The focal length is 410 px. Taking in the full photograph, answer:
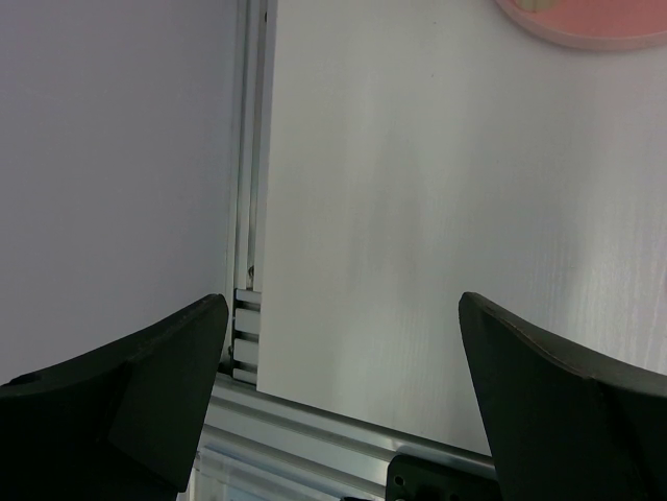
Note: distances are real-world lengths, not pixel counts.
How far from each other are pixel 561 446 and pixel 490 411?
0.040 meters

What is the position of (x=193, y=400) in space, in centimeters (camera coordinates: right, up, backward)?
(-4.2, -4.3, -11.8)

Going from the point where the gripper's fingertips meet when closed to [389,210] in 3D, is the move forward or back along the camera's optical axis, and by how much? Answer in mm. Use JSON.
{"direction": "forward", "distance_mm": 152}

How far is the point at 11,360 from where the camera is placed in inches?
10.18

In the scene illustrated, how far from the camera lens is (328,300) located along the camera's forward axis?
327 mm

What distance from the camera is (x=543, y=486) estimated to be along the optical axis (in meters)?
0.087

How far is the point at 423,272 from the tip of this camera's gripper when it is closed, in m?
0.155

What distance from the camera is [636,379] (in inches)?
2.79

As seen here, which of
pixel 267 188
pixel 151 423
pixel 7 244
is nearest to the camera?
pixel 151 423

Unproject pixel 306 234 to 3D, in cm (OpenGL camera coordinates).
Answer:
(-2.6, 1.4, -33.3)

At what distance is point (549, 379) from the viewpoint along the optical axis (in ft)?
0.273

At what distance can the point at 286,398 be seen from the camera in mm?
348

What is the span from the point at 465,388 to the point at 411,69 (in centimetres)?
22.9

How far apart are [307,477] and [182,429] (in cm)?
26.9

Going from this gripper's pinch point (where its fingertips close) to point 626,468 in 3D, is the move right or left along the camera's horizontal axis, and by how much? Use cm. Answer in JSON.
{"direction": "right", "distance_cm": 4.4}

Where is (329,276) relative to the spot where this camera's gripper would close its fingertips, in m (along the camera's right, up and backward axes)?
(-0.008, -0.001, -0.176)

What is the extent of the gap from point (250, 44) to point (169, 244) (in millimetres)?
197

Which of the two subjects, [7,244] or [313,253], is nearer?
[7,244]

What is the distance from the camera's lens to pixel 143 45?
31.6cm

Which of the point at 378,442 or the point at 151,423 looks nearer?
the point at 151,423

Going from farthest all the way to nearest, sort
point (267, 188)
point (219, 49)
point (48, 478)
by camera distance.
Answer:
1. point (219, 49)
2. point (267, 188)
3. point (48, 478)

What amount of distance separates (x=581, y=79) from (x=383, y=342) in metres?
0.217

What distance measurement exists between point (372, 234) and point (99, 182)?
0.206 m

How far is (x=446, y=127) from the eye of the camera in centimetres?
28.0

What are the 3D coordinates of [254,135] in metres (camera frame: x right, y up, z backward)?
(-0.077, 0.106, -0.371)

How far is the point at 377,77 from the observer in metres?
0.301

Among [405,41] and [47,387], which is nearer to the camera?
[47,387]
